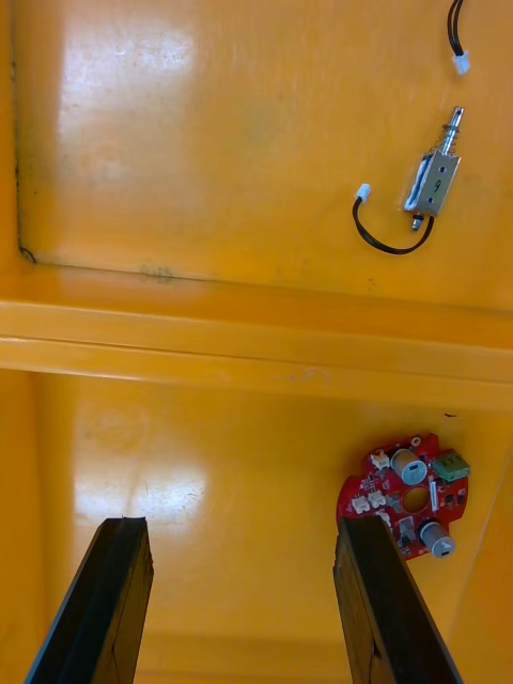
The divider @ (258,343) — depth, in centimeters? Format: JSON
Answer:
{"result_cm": 17.7}
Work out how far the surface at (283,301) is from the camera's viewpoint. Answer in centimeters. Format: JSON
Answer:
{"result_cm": 21.4}
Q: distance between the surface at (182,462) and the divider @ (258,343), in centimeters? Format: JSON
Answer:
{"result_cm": 12.7}
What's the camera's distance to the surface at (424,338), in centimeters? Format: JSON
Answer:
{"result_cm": 18.1}
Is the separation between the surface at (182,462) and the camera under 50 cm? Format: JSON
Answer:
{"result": true}
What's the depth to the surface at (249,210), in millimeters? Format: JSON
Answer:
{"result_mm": 223}
